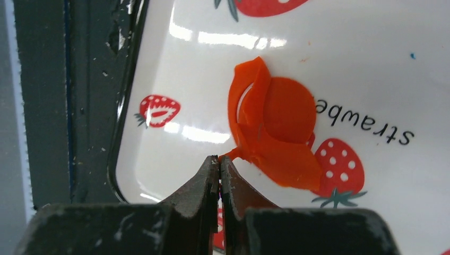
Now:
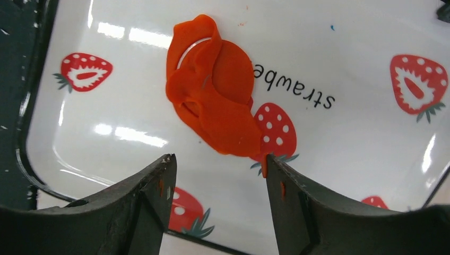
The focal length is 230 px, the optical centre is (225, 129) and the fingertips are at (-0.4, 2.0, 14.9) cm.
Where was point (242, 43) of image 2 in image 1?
[303, 79]
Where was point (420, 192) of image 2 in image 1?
out of view
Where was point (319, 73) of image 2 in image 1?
[394, 106]
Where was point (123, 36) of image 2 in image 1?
[189, 77]
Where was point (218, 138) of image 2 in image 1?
[277, 174]
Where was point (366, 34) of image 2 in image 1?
out of view
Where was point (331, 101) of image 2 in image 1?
[409, 137]
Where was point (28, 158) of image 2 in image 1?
[117, 182]
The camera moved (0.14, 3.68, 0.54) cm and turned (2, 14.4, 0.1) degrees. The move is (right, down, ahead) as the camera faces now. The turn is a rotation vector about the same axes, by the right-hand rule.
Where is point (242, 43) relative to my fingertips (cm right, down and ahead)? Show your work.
Same point in image 1: (303, 79)
Lens distortion: small
With the camera's turn undone = (303, 79) rotated by (-2, -14.4, -0.1) degrees = (242, 90)
Shift in y = 90 − 43 = 47 px
Pixels from centre = 90 − 129 = -39 px
Depth = (focal length × move down − pixels from centre × move ahead) / shift = (230 × 3.68 − (-39) × 0.54) / 47 = (846.4 − (-21.06)) / 47 = 867.46 / 47 = 18.5 cm
Right of the camera = (x − centre x) × depth / focal length = (242 − 225) × 18.5 / 230 = 1.4 cm
Down from the camera = (y − centre y) × depth / focal length = (43 − 129) × 18.5 / 230 = -6.9 cm
From the fingertips = (right, down, depth) − fingertips = (1.4, -6.9, 18.5) − (-0.4, 2.0, 14.9) = (1.8, -8.9, 3.6) cm
Between the fingers? no
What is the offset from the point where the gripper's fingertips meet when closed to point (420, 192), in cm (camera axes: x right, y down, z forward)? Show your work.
Same point in image 1: out of view, so can't triangulate
Depth by eye ≈ 22.3 cm
Right of the camera ≈ 19.2 cm
Down from the camera ≈ 6.2 cm
From the fingertips = (right, down, depth) − fingertips = (19.2, 6.2, 22.3) − (-0.4, 2.0, 14.9) = (19.6, 4.2, 7.4) cm
Between the fingers? no
